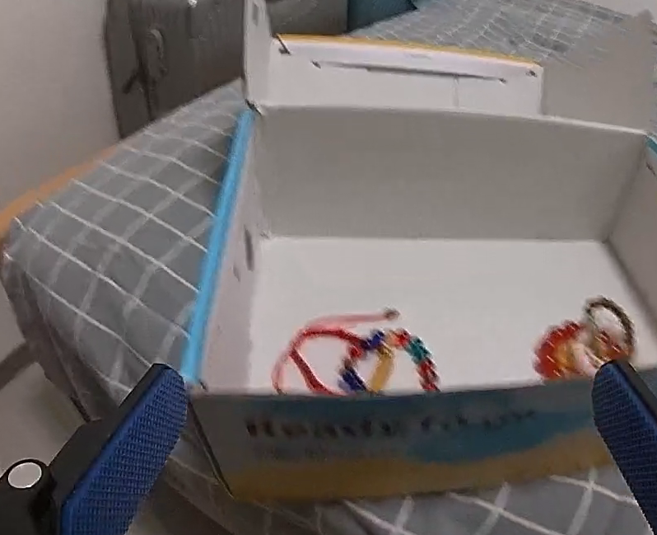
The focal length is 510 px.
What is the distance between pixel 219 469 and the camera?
23.0 cm

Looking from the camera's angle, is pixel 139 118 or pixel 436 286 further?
pixel 139 118

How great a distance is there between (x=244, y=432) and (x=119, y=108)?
878mm

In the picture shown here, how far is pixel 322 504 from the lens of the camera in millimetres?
270

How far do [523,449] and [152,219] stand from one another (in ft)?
1.128

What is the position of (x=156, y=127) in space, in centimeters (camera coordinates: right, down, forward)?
(-21.0, -16.4, 57.1)

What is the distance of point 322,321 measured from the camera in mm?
358

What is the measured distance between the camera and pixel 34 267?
1.384ft

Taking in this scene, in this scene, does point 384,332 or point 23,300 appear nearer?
point 384,332

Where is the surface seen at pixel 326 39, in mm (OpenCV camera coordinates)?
(-7, -266, 556)

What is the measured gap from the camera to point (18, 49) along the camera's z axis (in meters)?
0.696

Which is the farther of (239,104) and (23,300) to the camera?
(239,104)

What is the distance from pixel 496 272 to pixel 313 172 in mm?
170

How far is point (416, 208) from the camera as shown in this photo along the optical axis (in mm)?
408

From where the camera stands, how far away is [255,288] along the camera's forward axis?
0.374 m

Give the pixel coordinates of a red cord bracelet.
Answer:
[326, 350]

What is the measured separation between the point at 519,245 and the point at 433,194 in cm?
9.7

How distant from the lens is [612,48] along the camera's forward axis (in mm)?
411
